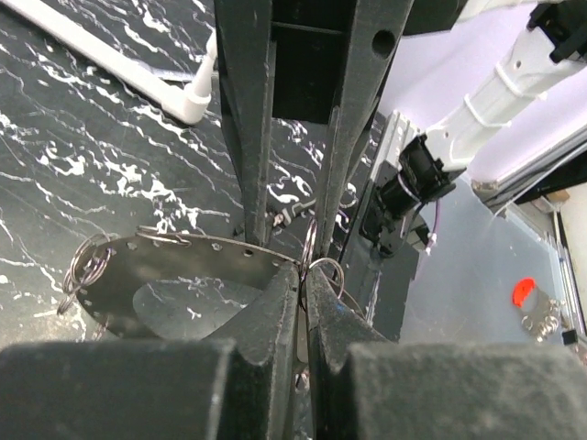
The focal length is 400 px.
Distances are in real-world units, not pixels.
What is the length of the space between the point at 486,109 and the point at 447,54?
1.115ft

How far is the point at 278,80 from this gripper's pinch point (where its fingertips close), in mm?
85

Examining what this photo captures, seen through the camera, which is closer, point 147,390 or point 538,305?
point 147,390

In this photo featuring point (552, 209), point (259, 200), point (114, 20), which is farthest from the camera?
point (552, 209)

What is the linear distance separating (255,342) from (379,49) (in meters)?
0.110

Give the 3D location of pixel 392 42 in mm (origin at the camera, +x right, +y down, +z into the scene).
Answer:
(34, -62, 136)

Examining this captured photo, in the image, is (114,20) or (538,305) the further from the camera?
(538,305)

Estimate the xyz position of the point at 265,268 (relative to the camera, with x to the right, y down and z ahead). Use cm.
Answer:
(-1.0, 1.8, 14.8)

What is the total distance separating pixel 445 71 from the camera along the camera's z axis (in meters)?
0.772

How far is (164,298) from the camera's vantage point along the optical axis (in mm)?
395

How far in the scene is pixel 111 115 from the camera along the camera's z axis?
47.4 cm

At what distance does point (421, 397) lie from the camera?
3.0 centimetres

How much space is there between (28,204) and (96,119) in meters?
0.135

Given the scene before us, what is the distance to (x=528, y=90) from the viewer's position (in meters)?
0.428

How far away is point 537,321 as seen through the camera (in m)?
0.727

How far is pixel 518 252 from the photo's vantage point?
2.752 ft

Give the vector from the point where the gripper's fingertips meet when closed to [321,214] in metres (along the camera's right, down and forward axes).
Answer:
(0.007, -0.021, -0.003)

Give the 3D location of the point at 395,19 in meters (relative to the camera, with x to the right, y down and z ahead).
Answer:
(0.035, -0.068, 0.133)

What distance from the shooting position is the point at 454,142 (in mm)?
516

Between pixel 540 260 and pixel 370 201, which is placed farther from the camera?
pixel 540 260

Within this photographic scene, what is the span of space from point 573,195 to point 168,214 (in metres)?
3.591

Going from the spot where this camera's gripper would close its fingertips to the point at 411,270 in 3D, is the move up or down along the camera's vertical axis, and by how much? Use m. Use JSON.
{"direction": "down", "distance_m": 0.061}

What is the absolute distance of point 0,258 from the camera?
13.39 inches

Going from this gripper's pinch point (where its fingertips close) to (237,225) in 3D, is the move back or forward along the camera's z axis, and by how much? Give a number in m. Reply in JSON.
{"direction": "forward", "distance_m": 0.339}

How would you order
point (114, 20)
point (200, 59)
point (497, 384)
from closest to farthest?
point (497, 384), point (114, 20), point (200, 59)

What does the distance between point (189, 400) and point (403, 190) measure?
0.619 meters

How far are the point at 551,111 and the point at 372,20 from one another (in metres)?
0.790
